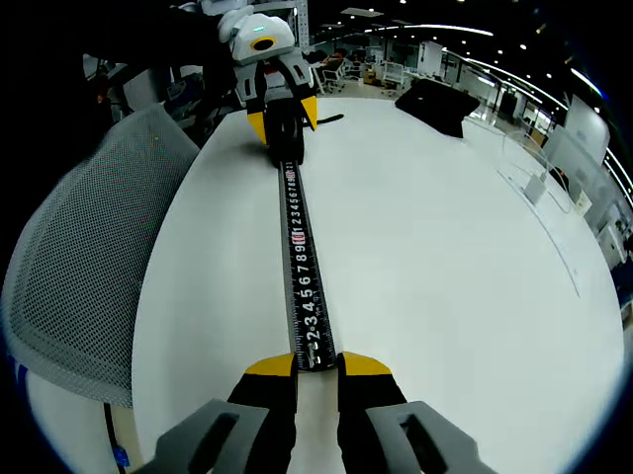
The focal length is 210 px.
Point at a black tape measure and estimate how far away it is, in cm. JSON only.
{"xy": [315, 351], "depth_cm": 11.6}
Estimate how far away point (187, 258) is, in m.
0.178
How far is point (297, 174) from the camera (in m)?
0.232
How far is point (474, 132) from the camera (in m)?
0.382
